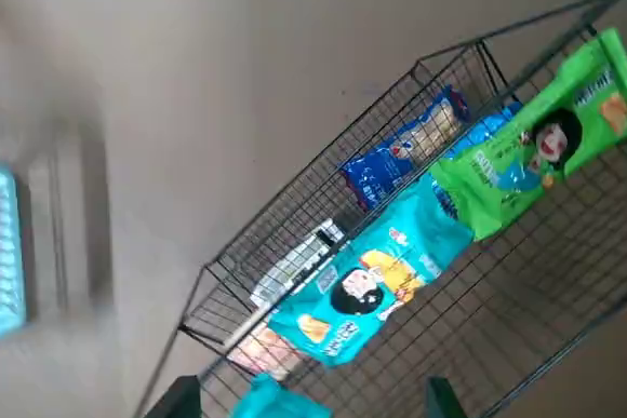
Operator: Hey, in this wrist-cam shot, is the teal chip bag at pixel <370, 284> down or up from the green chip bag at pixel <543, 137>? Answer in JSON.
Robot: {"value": "down"}
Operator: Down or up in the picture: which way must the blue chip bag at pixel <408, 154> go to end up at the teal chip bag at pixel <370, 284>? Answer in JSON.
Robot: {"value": "down"}
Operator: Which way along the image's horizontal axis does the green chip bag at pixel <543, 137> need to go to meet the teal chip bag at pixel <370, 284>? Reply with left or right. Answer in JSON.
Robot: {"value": "left"}
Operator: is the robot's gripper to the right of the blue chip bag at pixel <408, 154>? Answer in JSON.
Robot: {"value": false}
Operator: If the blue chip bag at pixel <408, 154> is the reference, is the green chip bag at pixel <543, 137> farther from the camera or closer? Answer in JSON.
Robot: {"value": "closer"}
